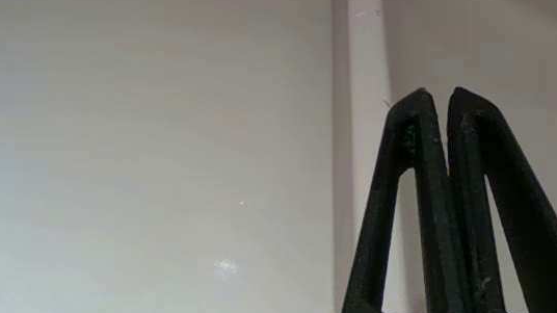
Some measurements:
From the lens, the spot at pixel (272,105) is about 35 cm away.
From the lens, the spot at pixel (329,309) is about 27 cm away.
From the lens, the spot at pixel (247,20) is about 39 cm away.
